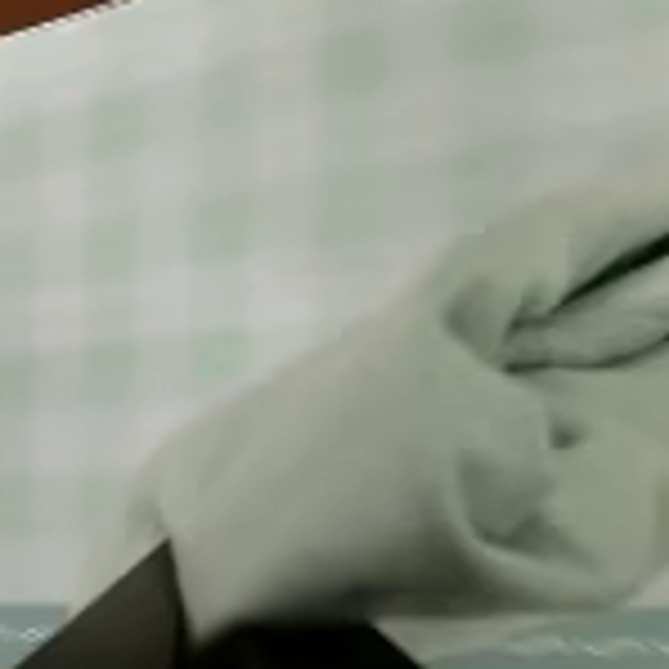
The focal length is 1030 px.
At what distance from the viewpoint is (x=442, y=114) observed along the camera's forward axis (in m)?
0.560

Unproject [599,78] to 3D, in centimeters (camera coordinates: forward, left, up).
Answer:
(53.0, -12.8, 12.5)

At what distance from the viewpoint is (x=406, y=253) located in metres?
0.561

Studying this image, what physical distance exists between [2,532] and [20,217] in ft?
0.686

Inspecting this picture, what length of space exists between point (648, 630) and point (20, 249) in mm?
438

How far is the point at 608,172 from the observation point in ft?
1.717

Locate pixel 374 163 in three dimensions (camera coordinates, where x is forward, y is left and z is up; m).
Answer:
(0.572, -0.021, 0.093)

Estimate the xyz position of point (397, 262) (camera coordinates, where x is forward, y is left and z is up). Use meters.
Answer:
(0.562, -0.033, 0.038)

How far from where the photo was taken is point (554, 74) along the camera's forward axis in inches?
21.26

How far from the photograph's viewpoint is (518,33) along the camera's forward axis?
1.800 feet

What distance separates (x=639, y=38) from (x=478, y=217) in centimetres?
11.2

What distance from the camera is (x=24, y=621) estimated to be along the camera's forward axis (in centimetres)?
63.6

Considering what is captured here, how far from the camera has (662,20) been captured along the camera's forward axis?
522 mm

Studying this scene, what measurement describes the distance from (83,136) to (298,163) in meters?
0.159

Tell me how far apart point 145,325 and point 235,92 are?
0.150 meters

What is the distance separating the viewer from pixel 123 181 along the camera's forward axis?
0.640 metres

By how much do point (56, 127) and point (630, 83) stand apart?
0.354 metres

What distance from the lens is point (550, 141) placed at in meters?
0.536
